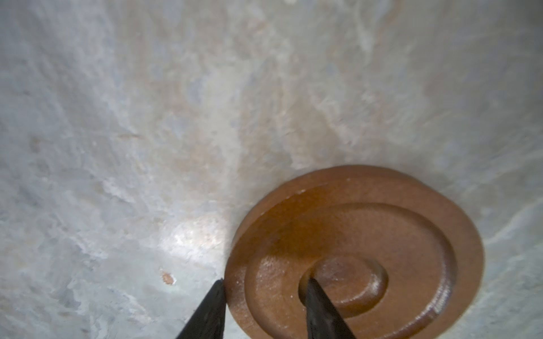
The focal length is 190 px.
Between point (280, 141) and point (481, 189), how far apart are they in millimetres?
82

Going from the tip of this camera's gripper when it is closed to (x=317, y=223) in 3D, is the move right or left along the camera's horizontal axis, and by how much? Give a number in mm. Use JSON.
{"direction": "right", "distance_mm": 25}

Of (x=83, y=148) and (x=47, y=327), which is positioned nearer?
(x=83, y=148)

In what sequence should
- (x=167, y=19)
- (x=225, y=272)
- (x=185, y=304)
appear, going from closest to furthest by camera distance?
(x=167, y=19) < (x=225, y=272) < (x=185, y=304)

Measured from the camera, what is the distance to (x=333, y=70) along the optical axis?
0.06m

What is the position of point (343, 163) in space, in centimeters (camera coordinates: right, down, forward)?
(3.2, -0.7, 7.4)

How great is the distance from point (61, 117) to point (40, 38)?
0.02 m

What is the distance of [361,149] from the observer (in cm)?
7.2

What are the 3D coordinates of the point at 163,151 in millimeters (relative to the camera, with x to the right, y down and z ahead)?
(-39, -12, 77)

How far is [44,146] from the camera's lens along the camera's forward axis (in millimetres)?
79

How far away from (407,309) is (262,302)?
74 mm

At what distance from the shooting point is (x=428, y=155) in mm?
71

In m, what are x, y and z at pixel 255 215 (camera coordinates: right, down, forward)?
(-0.003, 0.013, 0.080)

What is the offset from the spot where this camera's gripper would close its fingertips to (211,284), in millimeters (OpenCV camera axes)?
(-27, 2, 11)

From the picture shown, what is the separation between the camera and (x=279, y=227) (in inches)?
3.11

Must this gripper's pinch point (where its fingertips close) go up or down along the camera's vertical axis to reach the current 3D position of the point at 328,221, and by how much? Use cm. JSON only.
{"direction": "up", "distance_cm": 3.5}

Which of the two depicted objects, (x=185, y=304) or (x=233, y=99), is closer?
(x=233, y=99)

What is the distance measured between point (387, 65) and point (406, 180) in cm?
3.9

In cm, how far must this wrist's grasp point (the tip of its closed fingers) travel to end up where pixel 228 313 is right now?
3.5

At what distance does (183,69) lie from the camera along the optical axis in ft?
0.21

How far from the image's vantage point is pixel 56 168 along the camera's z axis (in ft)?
0.27

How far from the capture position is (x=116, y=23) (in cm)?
6.1

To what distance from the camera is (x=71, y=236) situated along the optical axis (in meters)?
0.10

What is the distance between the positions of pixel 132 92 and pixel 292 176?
0.07 meters

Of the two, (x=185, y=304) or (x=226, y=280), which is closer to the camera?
(x=226, y=280)

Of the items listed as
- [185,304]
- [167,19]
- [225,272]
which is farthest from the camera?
[185,304]

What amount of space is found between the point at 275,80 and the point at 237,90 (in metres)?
0.01
